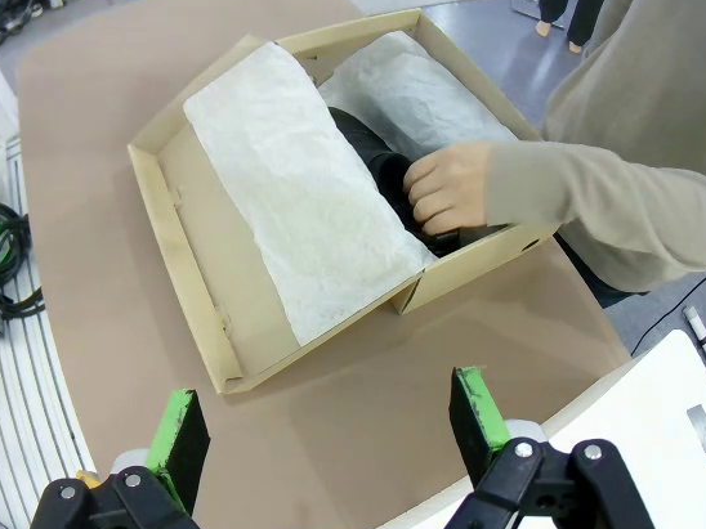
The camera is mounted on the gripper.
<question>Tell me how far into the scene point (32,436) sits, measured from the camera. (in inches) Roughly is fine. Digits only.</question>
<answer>20</answer>
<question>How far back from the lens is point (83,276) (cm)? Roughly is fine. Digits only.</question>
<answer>49</answer>
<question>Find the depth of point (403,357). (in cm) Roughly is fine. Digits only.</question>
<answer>48</answer>
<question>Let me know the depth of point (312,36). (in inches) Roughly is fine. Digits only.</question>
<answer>20</answer>
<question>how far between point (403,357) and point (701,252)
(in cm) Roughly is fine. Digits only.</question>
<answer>32</answer>
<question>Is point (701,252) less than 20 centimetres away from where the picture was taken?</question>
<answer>No</answer>
